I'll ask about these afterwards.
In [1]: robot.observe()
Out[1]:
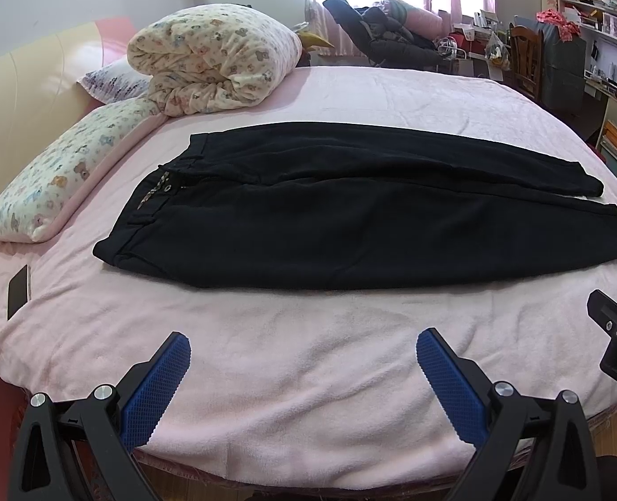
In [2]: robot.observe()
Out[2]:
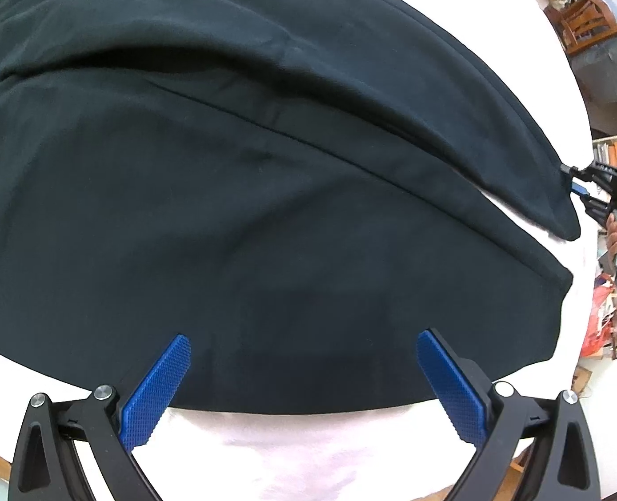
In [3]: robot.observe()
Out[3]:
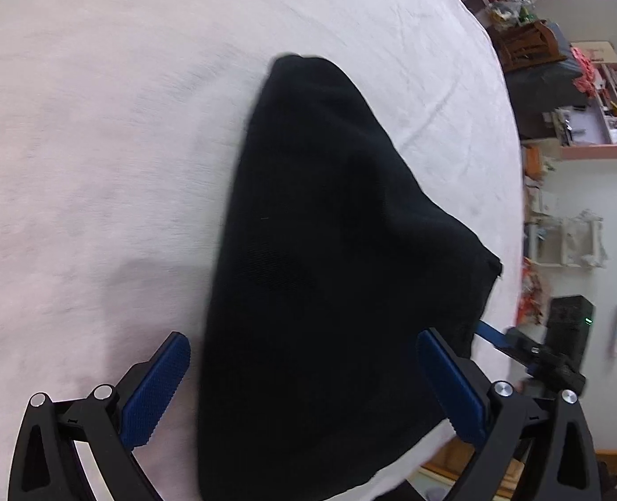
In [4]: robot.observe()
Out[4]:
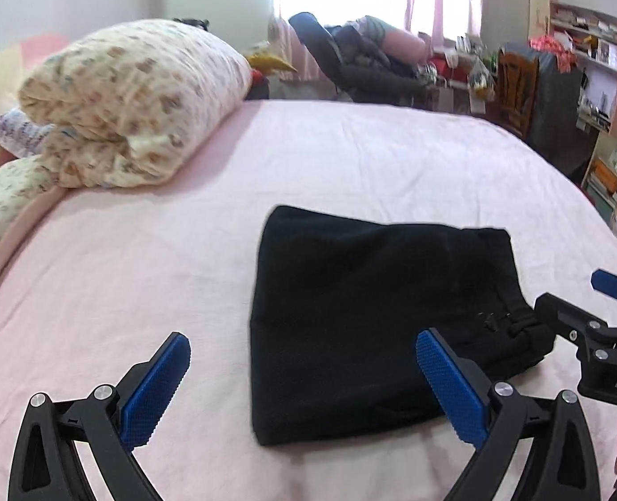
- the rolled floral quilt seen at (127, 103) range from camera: 395 mm
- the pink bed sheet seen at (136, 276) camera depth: 328 mm
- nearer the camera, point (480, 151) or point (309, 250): Point (309, 250)
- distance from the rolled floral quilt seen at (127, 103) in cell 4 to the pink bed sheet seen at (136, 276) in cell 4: 351 mm
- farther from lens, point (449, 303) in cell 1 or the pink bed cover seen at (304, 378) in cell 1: Point (449, 303) in cell 1
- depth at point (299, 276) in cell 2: 159 mm
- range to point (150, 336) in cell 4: 266 mm
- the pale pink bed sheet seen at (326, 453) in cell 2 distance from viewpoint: 173 mm
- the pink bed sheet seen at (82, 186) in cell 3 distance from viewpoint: 97 mm
